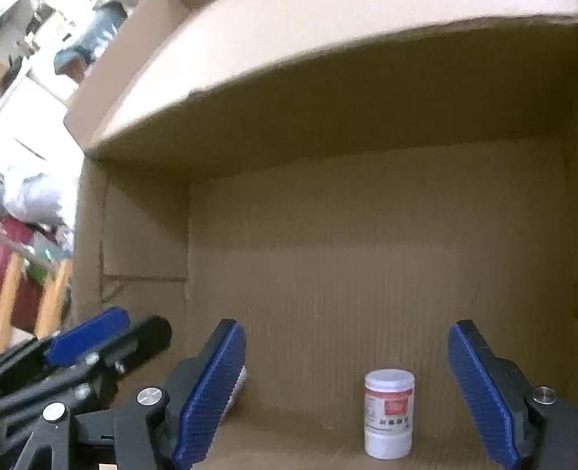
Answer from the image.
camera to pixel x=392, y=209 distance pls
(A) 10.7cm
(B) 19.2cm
B
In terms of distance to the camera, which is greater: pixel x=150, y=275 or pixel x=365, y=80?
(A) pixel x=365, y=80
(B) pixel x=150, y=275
B
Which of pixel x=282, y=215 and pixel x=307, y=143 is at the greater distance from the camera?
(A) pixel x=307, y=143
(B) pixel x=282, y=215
B
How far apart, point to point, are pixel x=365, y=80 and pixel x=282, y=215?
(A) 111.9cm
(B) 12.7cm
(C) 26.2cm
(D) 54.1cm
B
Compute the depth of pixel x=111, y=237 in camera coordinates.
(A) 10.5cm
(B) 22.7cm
B
